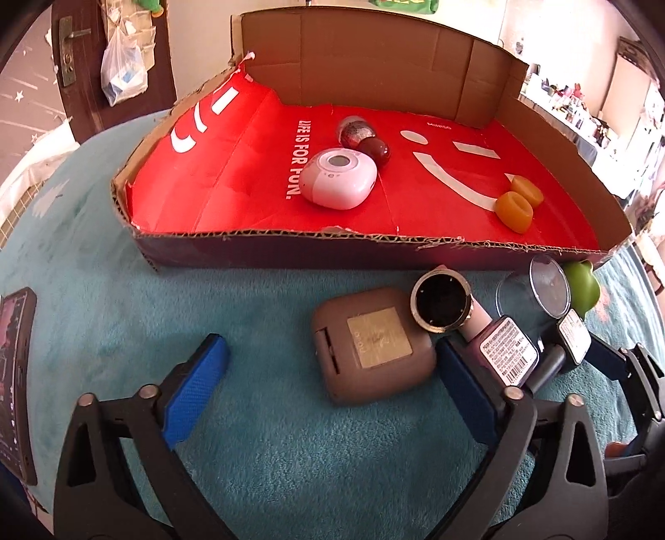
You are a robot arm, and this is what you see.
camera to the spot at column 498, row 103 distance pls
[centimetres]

About 25.5 cm.

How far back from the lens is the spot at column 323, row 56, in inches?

About 9.0 in.

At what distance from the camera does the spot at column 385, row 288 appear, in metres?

About 0.115 m.

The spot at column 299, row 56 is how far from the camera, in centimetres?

About 22.7 cm.

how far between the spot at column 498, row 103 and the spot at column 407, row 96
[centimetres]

About 14.5 cm.

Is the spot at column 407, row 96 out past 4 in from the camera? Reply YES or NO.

YES.

